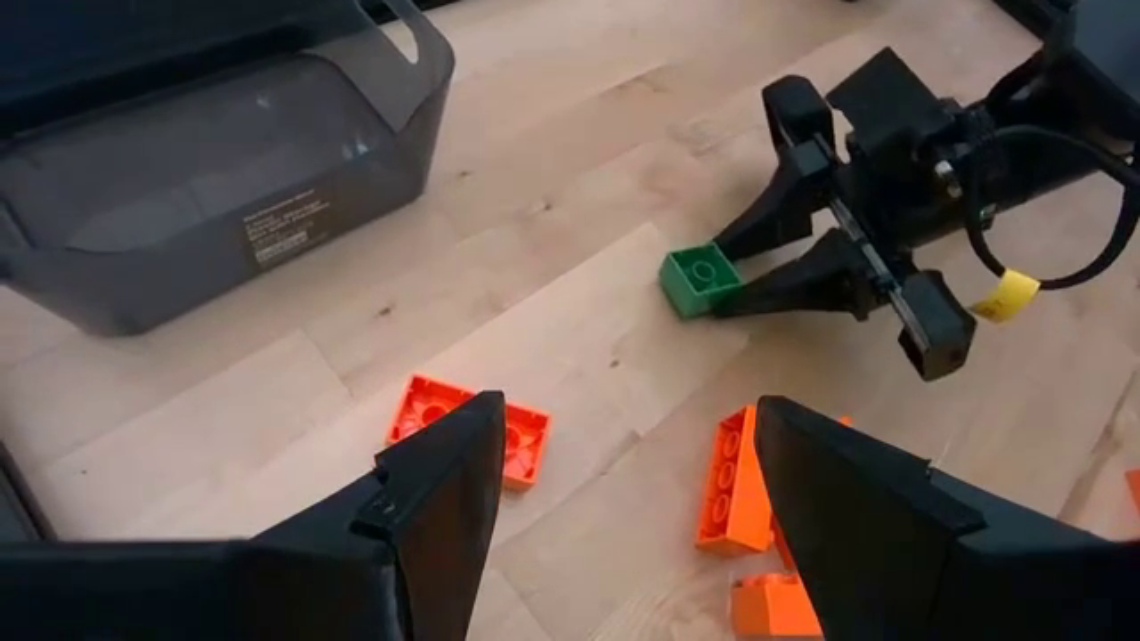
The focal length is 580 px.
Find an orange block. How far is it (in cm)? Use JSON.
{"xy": [734, 531], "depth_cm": 25.0}
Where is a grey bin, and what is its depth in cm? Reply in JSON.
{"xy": [175, 189], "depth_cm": 28.8}
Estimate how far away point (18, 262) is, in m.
0.19
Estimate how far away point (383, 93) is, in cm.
32.2
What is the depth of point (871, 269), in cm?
27.4
